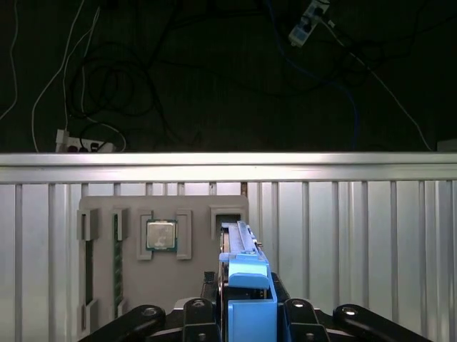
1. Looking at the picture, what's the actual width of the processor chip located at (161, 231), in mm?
About 35 millimeters
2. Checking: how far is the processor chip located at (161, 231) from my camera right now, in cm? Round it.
About 33 centimeters
